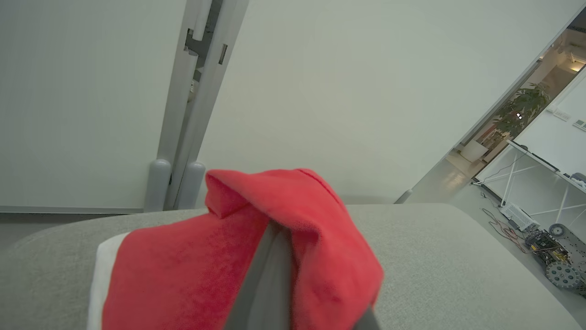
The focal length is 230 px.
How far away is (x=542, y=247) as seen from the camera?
193.4 cm

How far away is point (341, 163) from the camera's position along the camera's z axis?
2.374ft

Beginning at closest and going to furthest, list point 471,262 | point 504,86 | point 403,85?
point 471,262 < point 403,85 < point 504,86

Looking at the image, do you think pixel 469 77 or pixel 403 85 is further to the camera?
pixel 469 77

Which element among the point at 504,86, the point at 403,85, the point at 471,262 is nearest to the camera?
the point at 471,262

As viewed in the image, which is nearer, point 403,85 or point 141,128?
point 141,128

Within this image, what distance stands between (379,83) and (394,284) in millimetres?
458

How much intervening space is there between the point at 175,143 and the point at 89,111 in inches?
5.78

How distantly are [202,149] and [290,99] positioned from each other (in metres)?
0.226

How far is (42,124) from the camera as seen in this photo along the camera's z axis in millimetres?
345

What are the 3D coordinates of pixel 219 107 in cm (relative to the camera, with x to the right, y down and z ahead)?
(-14.6, -11.5, 45.2)

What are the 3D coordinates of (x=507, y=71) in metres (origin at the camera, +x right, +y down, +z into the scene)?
(0.766, -0.330, 0.761)

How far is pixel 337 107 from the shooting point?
0.564 m

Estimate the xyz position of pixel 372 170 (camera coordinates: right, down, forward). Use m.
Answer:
(0.296, 0.021, 0.827)

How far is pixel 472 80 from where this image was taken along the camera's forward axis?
709 mm

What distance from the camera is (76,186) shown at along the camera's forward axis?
43.4cm

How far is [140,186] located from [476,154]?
4.743 metres

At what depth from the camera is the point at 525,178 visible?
2.491 m

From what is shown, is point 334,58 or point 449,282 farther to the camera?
point 334,58

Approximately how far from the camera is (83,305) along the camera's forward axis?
0.160 metres

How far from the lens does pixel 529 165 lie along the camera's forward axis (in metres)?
2.474

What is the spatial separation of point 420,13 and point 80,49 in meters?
0.637

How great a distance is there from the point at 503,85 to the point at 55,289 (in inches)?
48.46
